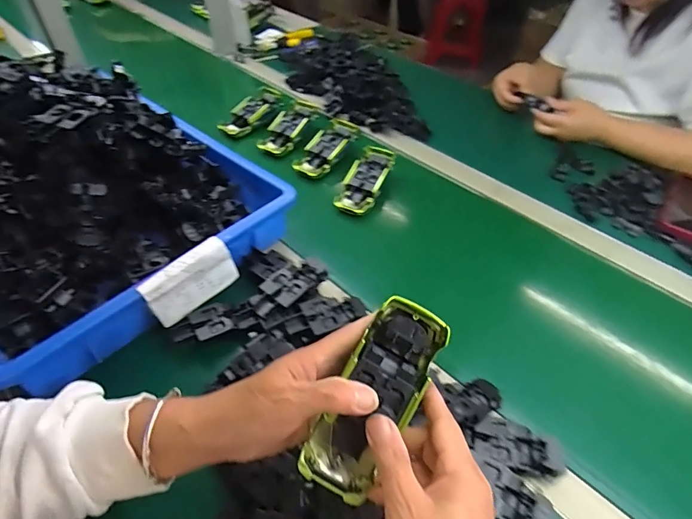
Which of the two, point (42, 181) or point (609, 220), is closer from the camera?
point (42, 181)

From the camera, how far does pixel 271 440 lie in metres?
0.276

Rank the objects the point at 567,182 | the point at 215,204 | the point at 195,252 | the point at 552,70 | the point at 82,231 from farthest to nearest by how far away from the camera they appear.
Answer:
the point at 552,70, the point at 567,182, the point at 215,204, the point at 82,231, the point at 195,252

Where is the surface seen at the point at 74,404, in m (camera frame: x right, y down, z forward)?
(-0.196, 0.104, 0.301)

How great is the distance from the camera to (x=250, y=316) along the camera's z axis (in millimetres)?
465

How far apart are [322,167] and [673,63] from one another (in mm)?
660

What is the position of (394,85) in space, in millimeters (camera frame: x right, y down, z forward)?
(102, -367, 883)

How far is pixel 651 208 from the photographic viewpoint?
24.89 inches

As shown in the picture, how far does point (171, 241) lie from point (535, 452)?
47.5 cm

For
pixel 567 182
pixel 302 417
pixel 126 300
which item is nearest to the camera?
pixel 302 417

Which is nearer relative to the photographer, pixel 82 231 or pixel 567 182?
pixel 82 231

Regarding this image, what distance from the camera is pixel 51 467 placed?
0.276 metres

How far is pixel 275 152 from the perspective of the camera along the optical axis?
29.47 inches

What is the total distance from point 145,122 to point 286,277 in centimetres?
24.1

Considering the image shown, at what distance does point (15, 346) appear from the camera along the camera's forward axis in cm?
42.7

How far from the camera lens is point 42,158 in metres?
0.493

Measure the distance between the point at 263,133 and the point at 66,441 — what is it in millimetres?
603

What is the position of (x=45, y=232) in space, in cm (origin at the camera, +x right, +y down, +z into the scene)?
(-35.2, -3.1, 48.9)

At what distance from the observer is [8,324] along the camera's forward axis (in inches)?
16.84

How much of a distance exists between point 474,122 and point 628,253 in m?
0.417

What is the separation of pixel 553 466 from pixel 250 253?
402 mm

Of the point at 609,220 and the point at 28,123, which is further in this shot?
the point at 609,220

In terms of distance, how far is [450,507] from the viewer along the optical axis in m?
0.225
